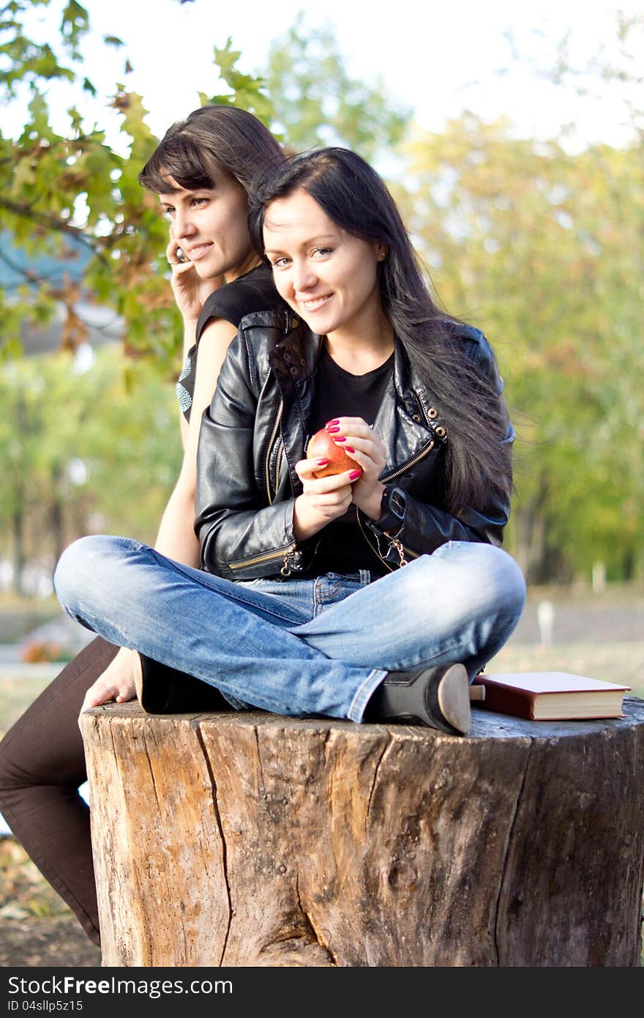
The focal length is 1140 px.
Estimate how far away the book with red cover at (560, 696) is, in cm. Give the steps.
Endpoints: (471, 690), (630, 690)
Physical size ~ 37.4 cm
Size in the image = 630 - 471 = 159 px
Distance from the camera = focal length * physical size / size in the image = 1140 * 37.4 / 159 = 268.2 cm
